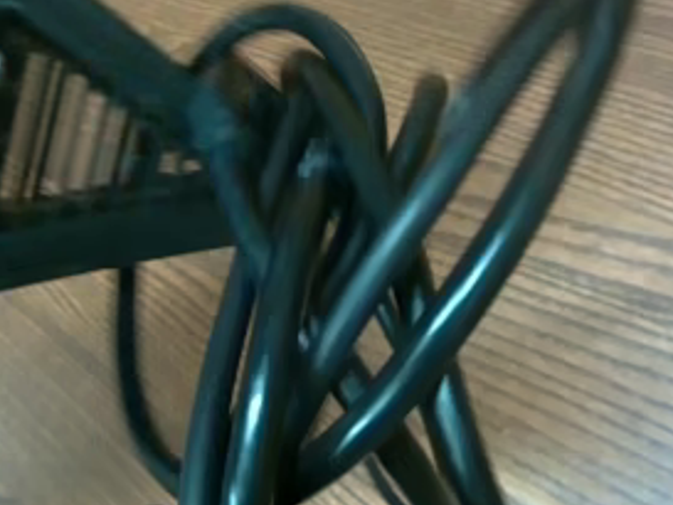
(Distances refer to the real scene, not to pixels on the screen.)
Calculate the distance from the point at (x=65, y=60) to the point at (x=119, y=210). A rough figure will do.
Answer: about 3 centimeters
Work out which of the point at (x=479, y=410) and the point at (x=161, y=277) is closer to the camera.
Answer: the point at (x=479, y=410)
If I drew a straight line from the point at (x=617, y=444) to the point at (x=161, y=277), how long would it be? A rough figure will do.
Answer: about 25 centimeters
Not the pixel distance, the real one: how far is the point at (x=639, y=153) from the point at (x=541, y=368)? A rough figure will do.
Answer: about 10 centimeters
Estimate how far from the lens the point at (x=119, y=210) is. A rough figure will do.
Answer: about 14 centimeters
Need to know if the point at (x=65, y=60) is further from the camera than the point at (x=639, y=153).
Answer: no
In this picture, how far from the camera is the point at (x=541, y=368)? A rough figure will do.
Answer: about 35 centimeters
